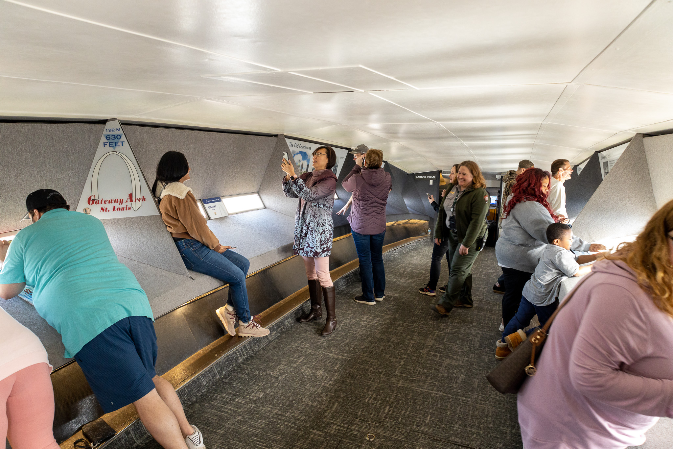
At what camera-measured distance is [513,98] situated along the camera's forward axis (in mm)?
2680

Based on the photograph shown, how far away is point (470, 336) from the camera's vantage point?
3652 mm

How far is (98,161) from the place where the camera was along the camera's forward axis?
3094 millimetres

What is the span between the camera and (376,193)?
4.18m

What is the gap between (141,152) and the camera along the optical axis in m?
3.68

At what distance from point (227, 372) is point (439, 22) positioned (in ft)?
9.47

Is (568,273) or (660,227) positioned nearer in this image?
(660,227)

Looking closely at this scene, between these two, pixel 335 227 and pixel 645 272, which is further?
pixel 335 227

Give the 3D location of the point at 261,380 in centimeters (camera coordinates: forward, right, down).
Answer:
(291, -61, 126)

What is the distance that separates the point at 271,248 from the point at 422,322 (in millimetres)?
2003

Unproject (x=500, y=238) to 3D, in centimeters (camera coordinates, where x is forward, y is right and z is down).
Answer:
(330, 150, 13)

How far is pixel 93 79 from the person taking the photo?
1.99 meters

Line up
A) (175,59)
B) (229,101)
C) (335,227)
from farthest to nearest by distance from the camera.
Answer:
(335,227)
(229,101)
(175,59)

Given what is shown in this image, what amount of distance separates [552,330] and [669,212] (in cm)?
54

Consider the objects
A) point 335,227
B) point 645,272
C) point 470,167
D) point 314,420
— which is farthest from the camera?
point 335,227

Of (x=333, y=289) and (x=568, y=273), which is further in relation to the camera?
(x=333, y=289)

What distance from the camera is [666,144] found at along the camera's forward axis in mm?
3387

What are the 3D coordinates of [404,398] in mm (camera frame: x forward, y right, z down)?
(2676, 502, 1293)

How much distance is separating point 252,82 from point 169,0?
49.4 inches

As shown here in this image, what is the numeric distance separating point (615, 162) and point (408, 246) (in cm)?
457

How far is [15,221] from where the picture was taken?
8.80ft

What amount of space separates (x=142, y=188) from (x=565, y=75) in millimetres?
3323

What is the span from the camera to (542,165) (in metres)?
8.20
